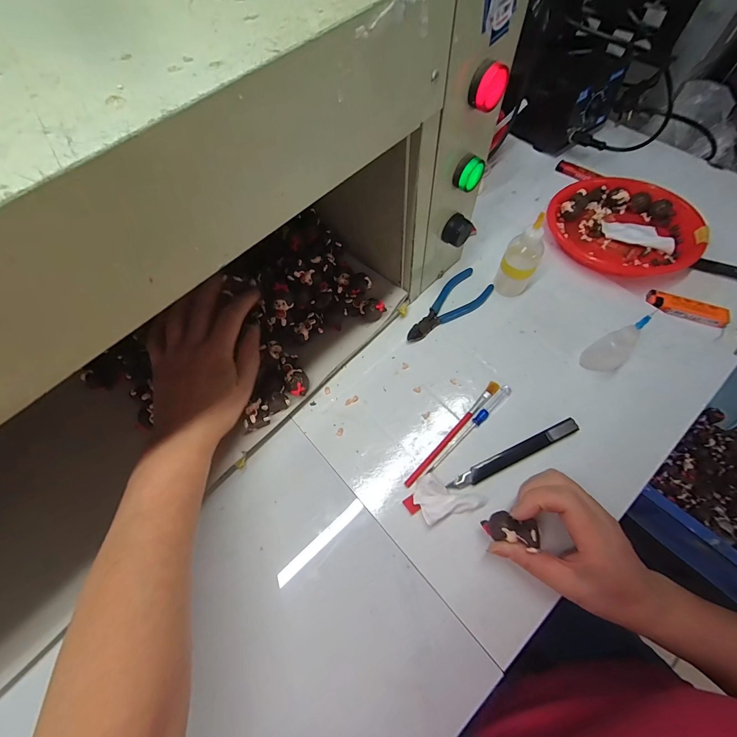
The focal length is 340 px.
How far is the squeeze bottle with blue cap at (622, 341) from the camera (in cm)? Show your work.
Edges: (580, 355), (656, 312)
Physical span across the view: about 8.6 cm
Span in pixels = sqrt((656 - 580)^2 + (355 - 312)^2) = 87 px
Depth = focal length * physical span / span in pixels = 340 * 8.6 / 87 = 33.6 cm
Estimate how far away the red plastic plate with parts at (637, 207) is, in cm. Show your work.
Edges: (545, 213), (709, 240)
Physical span across the view: about 21.3 cm
Span in pixels = sqrt((709 - 545)^2 + (240 - 213)^2) = 166 px
Depth = focal length * physical span / span in pixels = 340 * 21.3 / 166 = 43.6 cm
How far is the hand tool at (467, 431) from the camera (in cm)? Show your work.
Edges: (509, 387), (429, 471)
Physical span across the view: about 11.9 cm
Span in pixels = sqrt((509 - 429)^2 + (471 - 387)^2) = 116 px
Depth = focal length * physical span / span in pixels = 340 * 11.9 / 116 = 34.9 cm
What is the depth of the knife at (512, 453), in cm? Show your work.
Edges: (449, 489), (575, 422)
Physical span across the view: about 13.8 cm
Span in pixels = sqrt((575 - 449)^2 + (489 - 422)^2) = 143 px
Depth = focal length * physical span / span in pixels = 340 * 13.8 / 143 = 32.8 cm
